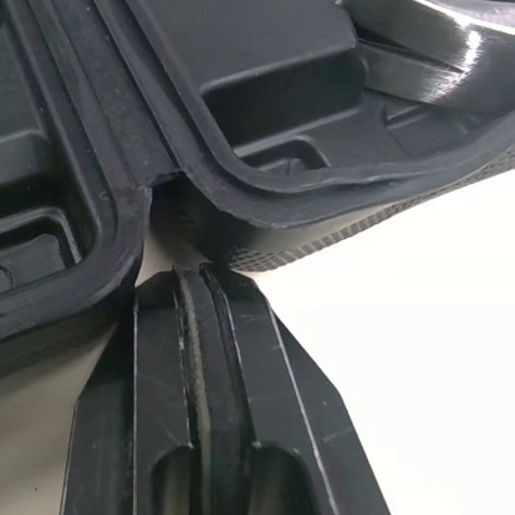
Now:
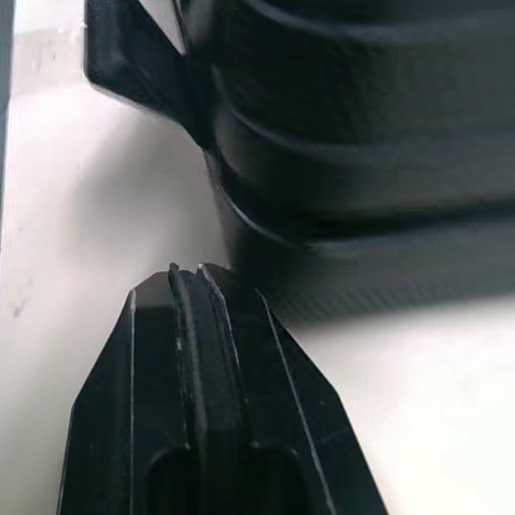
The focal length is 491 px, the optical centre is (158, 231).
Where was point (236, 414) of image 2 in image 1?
on the gripper
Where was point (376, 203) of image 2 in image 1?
moved
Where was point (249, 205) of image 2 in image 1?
moved
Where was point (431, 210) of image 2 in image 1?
moved
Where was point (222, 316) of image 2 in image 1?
on the gripper
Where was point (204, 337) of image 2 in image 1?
on the gripper
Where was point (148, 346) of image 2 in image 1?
on the gripper
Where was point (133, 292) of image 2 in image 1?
on the gripper
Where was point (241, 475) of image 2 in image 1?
on the gripper
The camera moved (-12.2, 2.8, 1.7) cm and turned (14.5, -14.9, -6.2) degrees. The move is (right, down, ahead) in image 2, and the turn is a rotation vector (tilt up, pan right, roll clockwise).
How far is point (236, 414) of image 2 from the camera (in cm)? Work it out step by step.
Same point in image 1: it moves with the camera, so can't triangulate
Depth ≈ 5.7 cm
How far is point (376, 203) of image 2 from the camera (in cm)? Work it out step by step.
Same point in image 1: it moved, so can't triangulate
Depth ≈ 6.4 cm
